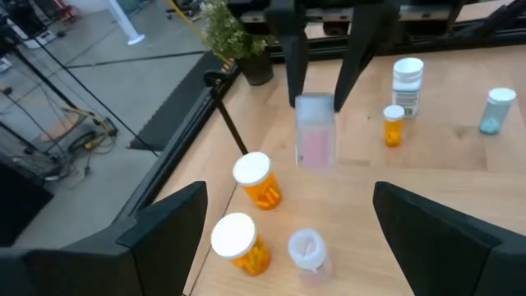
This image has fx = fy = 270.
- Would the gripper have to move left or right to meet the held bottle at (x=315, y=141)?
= right
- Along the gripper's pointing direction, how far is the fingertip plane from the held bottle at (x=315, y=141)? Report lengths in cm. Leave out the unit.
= 10.5
